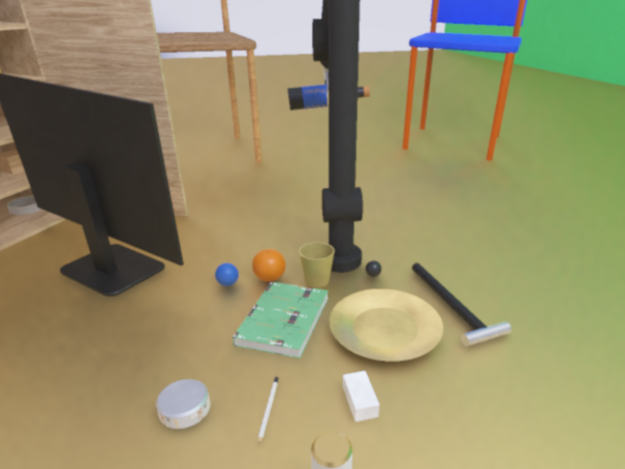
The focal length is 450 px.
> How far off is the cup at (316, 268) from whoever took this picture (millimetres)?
1083 mm
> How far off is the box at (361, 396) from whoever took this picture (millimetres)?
767 mm
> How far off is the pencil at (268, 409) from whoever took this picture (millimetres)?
779 mm
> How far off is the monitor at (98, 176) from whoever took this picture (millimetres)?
1055 mm
